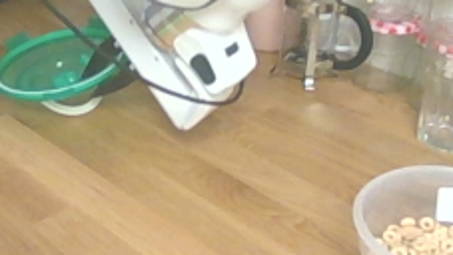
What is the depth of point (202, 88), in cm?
74.7
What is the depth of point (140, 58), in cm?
79.2
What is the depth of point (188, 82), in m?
0.770
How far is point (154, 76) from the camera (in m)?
0.790
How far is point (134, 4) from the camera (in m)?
0.770
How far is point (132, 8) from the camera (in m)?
0.774
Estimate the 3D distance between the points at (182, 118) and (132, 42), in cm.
9.2
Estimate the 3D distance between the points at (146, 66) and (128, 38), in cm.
3.4
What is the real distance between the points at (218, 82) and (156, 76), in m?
0.087
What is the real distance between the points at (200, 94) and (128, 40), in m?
0.097
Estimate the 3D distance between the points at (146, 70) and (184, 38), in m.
0.090
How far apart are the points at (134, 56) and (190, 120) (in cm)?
8.7
